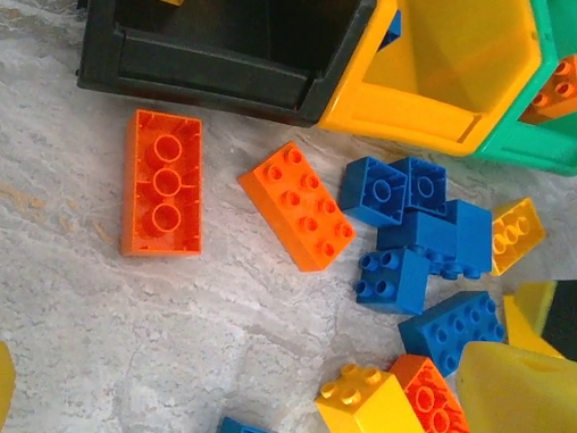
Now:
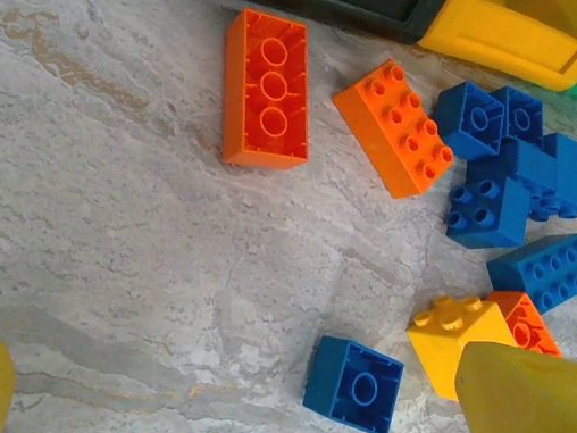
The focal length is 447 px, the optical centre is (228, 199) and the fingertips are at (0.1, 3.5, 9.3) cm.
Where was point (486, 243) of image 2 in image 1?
[392, 310]
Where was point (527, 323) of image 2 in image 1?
[432, 386]
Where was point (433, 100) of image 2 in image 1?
[342, 170]
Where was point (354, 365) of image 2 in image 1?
out of view
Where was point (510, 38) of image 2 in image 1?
[404, 115]
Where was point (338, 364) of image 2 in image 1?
out of view
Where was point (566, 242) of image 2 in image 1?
[472, 301]
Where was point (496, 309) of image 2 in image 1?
[394, 380]
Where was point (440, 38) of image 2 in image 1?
[335, 121]
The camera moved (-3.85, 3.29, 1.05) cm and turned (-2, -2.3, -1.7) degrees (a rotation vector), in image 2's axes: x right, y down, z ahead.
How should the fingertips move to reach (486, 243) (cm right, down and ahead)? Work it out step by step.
Same point in image 1: (392, 310)
Lens distortion: small
Without the rotation = (392, 310) rotated by (2, 2.3, 1.7) degrees = (408, 300)
Shift in x = 408 - 486 = -78 px
Pixels from centre = 408 - 228 = 180 px
Depth = (focal length * move right - pixels from centre * move ahead) / shift = (447 * (-3.85) - 180 * 1.05) / (-78) = (-1720.95 - 189) / (-78) = -1909.95 / (-78) = 24.5 cm
Right of the camera ~ 14.3 cm
Down from the camera ~ 2.4 cm
From the fingertips = (right, down, depth) - fingertips = (14.3, 2.4, 24.5) - (0.1, 3.5, 9.3) = (14.2, -1.1, 15.2) cm
Would the fingertips close on that exact spot? no
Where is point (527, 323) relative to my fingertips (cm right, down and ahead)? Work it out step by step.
Same point in image 1: (432, 386)
Lens distortion: small
Without the rotation = (432, 386) rotated by (2, 2.3, 1.7) degrees = (446, 377)
Shift in x = 446 - 527 = -81 px
Pixels from centre = 446 - 228 = 218 px
Depth = (focal length * move right - pixels from centre * move ahead) / shift = (447 * (-3.85) - 218 * 1.05) / (-81) = (-1720.95 - 228.9) / (-81) = -1949.85 / (-81) = 24.1 cm
Right of the camera ~ 16.4 cm
Down from the camera ~ 6.8 cm
From the fingertips = (right, down, depth) - fingertips = (16.4, 6.8, 24.1) - (0.1, 3.5, 9.3) = (16.3, 3.3, 14.8) cm
Would the fingertips close on that exact spot? no
